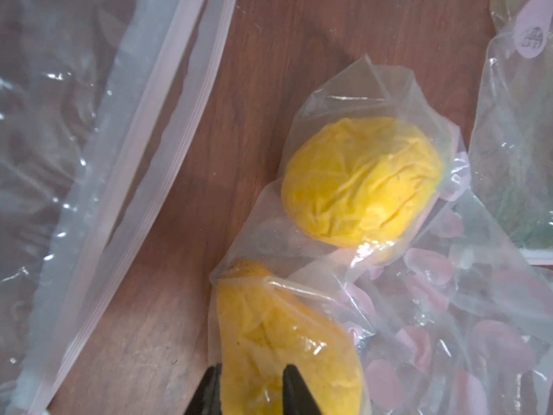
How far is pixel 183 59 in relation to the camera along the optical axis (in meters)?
0.129

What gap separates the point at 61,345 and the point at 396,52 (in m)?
0.246

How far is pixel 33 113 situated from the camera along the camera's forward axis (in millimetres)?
102

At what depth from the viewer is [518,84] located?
24.6 centimetres

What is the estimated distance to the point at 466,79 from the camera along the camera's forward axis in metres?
0.223

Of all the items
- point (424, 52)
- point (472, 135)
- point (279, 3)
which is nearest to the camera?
point (279, 3)

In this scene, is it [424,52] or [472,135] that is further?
[472,135]

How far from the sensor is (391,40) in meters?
0.188

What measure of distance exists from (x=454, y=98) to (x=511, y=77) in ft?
0.217

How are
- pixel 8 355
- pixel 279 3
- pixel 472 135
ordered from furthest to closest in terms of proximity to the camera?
pixel 472 135 > pixel 279 3 > pixel 8 355

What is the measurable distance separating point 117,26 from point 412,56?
0.599ft

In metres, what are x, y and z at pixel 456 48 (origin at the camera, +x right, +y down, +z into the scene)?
(0.132, -0.110, 0.217)

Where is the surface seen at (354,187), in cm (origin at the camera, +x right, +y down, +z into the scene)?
(3.3, -0.8, 11.9)

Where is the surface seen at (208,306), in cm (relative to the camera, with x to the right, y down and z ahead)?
(-3.8, 5.1, 14.0)

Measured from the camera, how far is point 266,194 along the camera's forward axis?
0.499ft

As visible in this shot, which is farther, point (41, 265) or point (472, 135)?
point (472, 135)

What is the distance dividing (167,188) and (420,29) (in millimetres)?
198

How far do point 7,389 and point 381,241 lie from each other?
17.8cm

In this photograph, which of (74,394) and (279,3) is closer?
(74,394)

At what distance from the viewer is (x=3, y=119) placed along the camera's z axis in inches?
3.86

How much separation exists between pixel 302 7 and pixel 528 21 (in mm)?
188

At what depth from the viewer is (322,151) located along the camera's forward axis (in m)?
0.129

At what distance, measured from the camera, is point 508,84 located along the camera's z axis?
241 millimetres
